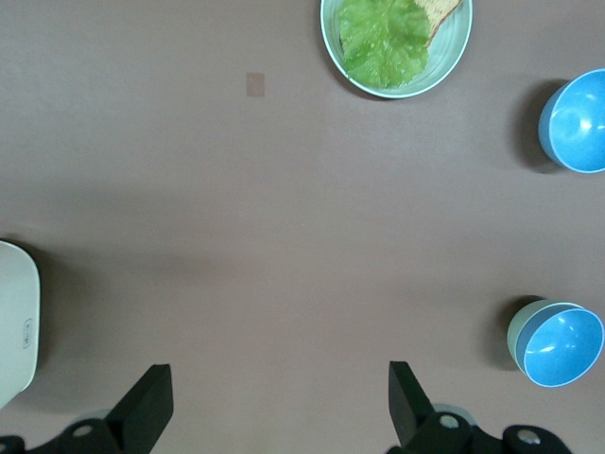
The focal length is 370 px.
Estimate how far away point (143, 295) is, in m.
0.530
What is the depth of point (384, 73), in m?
0.465
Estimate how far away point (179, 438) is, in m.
0.587
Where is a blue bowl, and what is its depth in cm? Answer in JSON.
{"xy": [572, 118], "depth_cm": 51.9}
